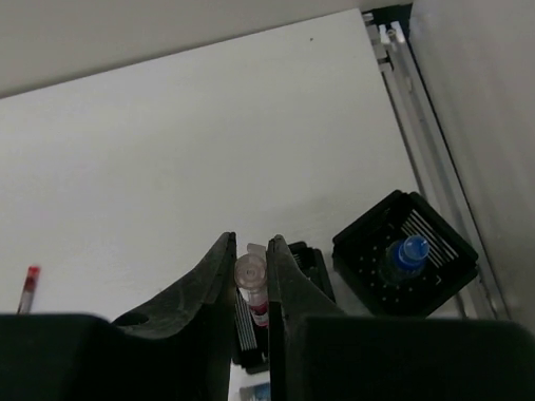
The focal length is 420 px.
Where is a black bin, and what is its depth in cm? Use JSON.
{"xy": [403, 214], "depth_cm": 36.8}
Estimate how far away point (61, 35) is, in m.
0.48
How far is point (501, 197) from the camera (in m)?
0.39
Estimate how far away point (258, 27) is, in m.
0.52
